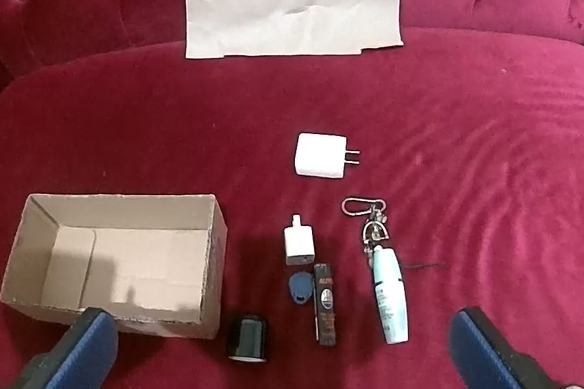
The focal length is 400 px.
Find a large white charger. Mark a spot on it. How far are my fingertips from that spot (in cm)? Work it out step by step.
Where the fingertips would meet: pixel (291, 303), depth: about 12.9 cm
Large white charger: pixel (322, 156), depth: about 42.1 cm
Forward = object depth - fingertip depth = 42.1 - 12.9 = 29.2 cm
Right of the fingertips: about 3.6 cm
Down from the fingertips: about -7.5 cm
Straight-line distance = sqrt(forward^2 + right^2 + down^2) = sqrt(29.2^2 + 3.6^2 + (-7.5)^2) = 30.4 cm
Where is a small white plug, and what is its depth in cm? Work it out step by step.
Location: (299, 242)
Edge pixels: (296, 215), (301, 265)
Size in the image = sqrt((301 - 296)^2 + (265 - 215)^2) = 50 px
Actual size: about 5.0 cm
Depth = focal length * actual size / size in the image = 400 * 5.0 / 50 = 40.0 cm
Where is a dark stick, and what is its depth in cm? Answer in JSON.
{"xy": [325, 304], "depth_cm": 36.1}
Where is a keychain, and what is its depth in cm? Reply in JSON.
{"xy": [387, 291], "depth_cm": 35.2}
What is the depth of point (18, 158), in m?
0.482
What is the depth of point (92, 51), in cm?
58.9
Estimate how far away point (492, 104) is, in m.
0.474
